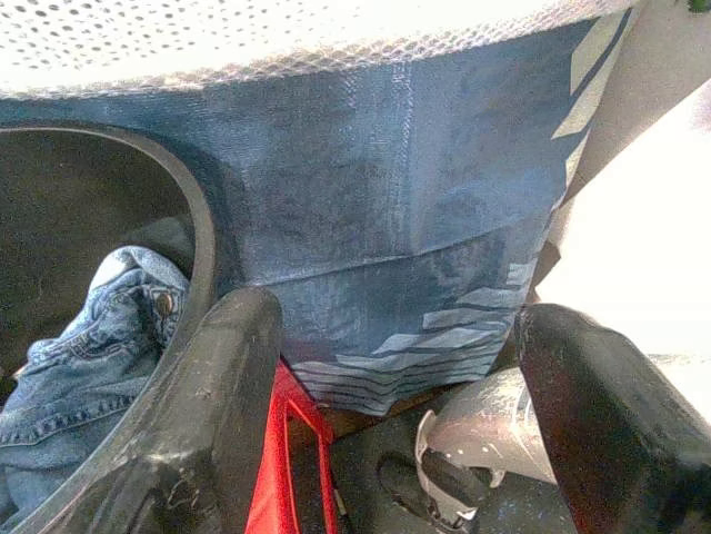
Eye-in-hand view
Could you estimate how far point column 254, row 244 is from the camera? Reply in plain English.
41.1 cm from the camera.
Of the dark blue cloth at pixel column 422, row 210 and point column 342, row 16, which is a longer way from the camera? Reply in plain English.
It's the dark blue cloth at pixel column 422, row 210.
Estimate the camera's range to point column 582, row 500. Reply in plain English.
Approximately 7.5 cm.
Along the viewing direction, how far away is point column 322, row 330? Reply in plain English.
Around 54.4 cm.
